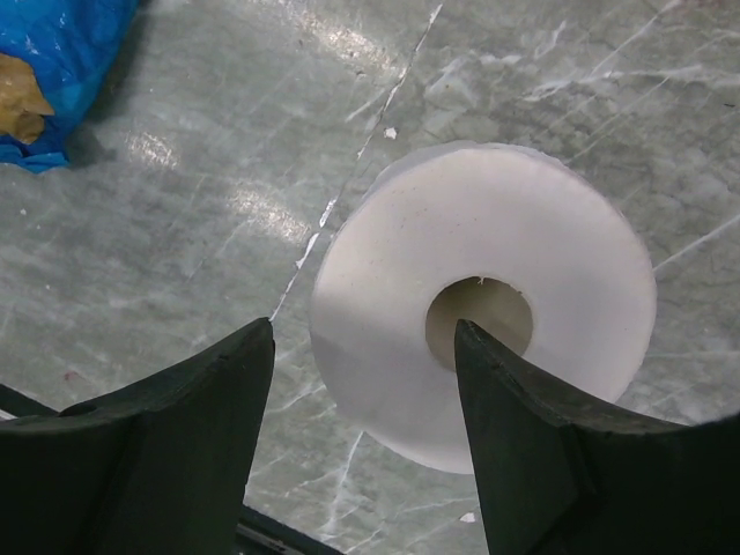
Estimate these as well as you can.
* **lateral correction for the blue chip bag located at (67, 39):** left
* **distance camera to the blue chip bag (meters):** 0.196
